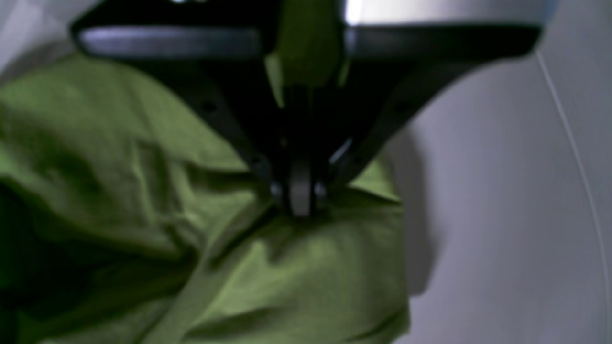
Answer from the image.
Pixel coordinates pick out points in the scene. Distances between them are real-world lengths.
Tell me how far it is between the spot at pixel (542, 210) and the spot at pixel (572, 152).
Approx. 3 centimeters
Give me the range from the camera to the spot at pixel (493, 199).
Approx. 12 centimeters
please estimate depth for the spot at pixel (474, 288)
Approx. 13 centimeters
